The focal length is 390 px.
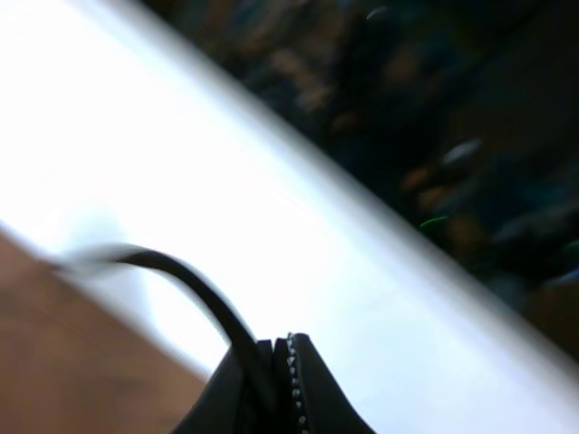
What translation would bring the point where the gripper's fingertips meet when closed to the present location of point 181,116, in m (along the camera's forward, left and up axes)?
(0.358, 0.122, 0.152)

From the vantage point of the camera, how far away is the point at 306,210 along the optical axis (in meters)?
0.480

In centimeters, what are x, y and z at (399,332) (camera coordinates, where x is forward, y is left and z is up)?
(53.4, -14.8, -15.5)

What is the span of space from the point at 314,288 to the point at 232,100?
263 mm

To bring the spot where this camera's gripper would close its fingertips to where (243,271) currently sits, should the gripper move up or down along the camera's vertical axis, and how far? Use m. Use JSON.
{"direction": "down", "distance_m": 0.041}

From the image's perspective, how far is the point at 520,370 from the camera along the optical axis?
1.747ft

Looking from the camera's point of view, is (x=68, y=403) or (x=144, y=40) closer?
(x=144, y=40)

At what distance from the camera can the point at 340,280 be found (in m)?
0.514

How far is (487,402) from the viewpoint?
1.846 ft

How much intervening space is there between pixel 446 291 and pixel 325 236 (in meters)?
0.173

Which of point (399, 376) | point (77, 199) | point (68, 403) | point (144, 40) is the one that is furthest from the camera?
point (399, 376)

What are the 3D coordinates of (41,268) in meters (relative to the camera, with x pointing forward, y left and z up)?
(0.566, 0.371, -0.077)

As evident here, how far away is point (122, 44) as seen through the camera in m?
0.429

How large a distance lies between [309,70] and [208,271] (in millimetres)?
1971

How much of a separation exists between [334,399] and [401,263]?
0.452 meters

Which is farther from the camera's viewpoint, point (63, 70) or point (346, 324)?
point (346, 324)

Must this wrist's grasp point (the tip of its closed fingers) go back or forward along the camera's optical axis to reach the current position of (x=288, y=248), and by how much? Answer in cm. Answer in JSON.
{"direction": "forward", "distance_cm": 41.1}

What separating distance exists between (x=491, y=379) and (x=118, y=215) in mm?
558

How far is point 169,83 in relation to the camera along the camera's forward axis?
440mm

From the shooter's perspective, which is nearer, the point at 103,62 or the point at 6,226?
the point at 103,62

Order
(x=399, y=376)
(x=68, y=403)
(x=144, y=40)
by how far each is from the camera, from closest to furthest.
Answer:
(x=144, y=40)
(x=68, y=403)
(x=399, y=376)

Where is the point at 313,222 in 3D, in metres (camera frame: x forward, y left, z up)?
(0.485, -0.028, -0.007)

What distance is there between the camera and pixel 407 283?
501mm

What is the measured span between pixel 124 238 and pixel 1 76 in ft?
0.823

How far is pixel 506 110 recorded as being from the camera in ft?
7.164

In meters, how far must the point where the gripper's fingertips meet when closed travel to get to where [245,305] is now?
0.476

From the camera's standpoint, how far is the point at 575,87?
2.093m
